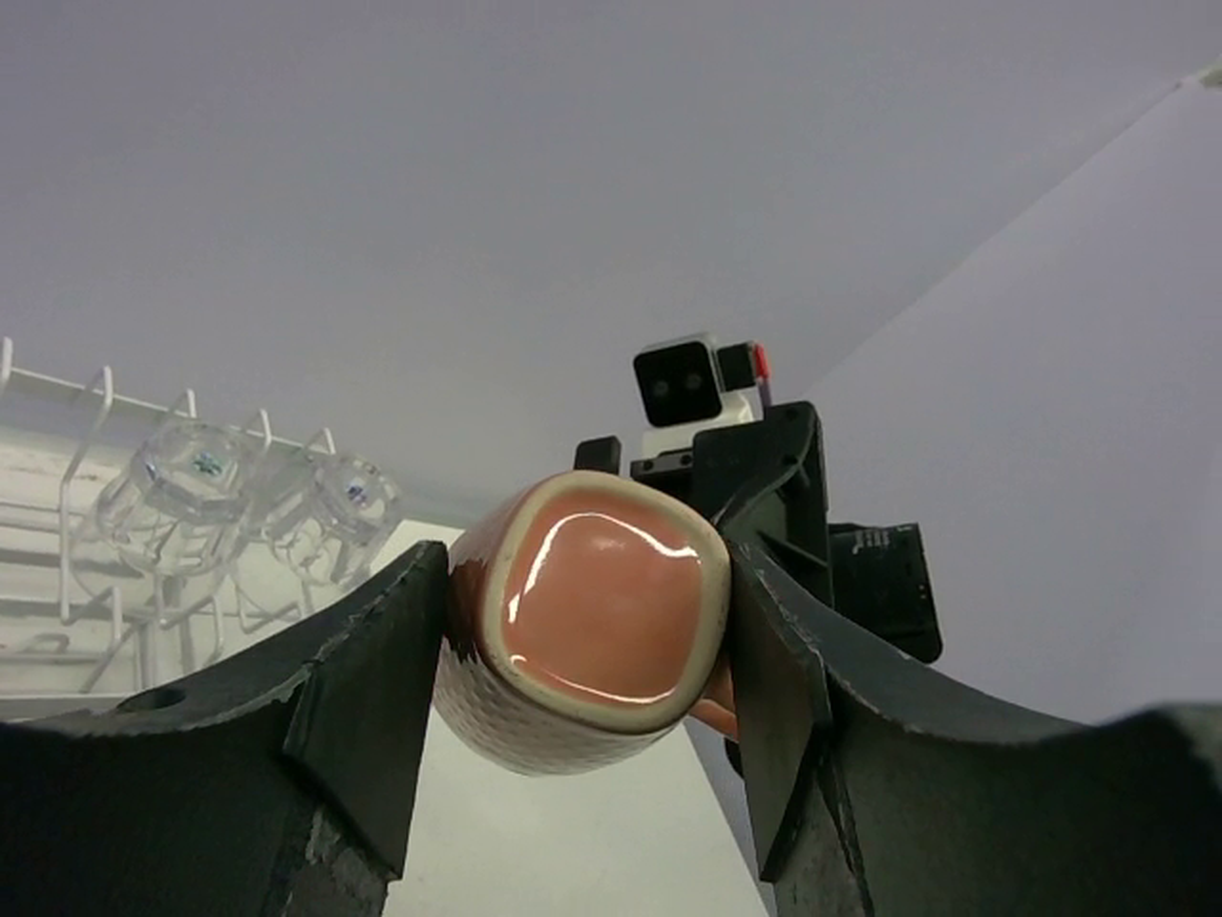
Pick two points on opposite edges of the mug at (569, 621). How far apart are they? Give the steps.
Actual span ≈ 4.9 cm
Endpoints: (449, 625), (726, 618)
Span in pixels = sqrt((726 - 449)^2 + (625 - 618)^2) = 277 px
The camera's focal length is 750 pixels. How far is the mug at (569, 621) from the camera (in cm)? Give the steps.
Distance = focal length * actual span / span in pixels = 750 * 4.9 / 277 = 13.3 cm
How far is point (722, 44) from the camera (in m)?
0.577
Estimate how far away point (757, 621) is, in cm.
11.5
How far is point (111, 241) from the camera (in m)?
0.507
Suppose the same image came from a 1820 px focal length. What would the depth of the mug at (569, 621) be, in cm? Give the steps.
Distance = focal length * actual span / span in pixels = 1820 * 4.9 / 277 = 32.2 cm
